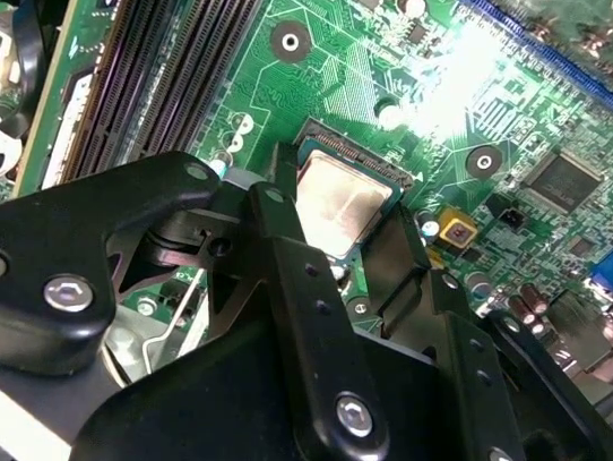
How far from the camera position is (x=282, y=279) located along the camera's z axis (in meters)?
0.082

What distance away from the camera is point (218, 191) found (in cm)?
11.1

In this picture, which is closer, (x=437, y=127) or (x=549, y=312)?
(x=437, y=127)

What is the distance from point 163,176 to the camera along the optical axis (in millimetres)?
100

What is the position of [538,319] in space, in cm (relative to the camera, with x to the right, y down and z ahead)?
(9.1, 3.5, 17.4)

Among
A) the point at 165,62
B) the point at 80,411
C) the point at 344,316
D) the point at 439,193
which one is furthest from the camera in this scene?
the point at 439,193

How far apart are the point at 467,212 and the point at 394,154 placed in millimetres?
36

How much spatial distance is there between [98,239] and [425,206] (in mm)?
117

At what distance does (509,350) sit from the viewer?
11.2 cm

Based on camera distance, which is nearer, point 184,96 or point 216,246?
point 216,246

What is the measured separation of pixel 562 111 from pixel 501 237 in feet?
0.160

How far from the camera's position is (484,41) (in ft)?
0.433

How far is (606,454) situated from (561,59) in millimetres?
100

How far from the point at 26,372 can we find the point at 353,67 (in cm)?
11.5

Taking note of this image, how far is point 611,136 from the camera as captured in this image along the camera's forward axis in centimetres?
14.7

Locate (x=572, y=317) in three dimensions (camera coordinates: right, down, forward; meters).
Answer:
(0.103, 0.034, 0.173)

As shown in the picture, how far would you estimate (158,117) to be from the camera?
0.459 feet

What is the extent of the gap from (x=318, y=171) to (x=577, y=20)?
0.260 ft

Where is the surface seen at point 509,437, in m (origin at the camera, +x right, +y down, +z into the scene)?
(0.034, 0.035, 0.075)

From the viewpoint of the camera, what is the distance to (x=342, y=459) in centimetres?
5.8

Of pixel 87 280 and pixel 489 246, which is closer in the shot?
pixel 87 280

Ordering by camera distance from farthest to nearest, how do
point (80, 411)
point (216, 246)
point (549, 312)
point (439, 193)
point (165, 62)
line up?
point (549, 312) → point (439, 193) → point (165, 62) → point (216, 246) → point (80, 411)

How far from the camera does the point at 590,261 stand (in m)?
0.173
